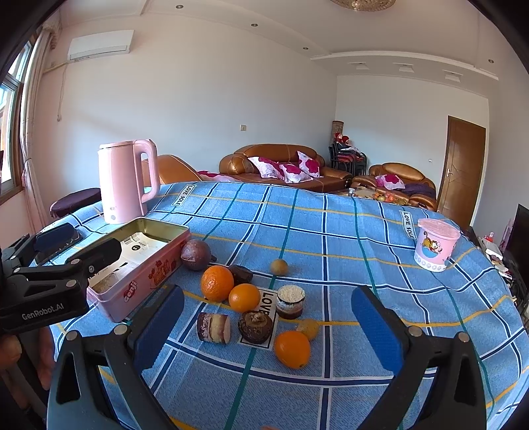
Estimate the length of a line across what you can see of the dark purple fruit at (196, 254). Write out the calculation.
Physical size ~ 4.8 cm
Opposite edges: (185, 267), (207, 243)
Size in pixels = sqrt((207 - 185)**2 + (267 - 243)**2) = 33 px
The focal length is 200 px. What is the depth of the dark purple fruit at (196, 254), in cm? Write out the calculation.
Depth = focal length * physical size / size in pixels = 200 * 4.8 / 33 = 29.1 cm
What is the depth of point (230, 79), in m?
2.246
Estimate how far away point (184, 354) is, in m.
0.166
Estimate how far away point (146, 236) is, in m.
0.382
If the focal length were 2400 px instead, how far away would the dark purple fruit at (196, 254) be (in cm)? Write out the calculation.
Depth = focal length * physical size / size in pixels = 2400 * 4.8 / 33 = 349.1 cm
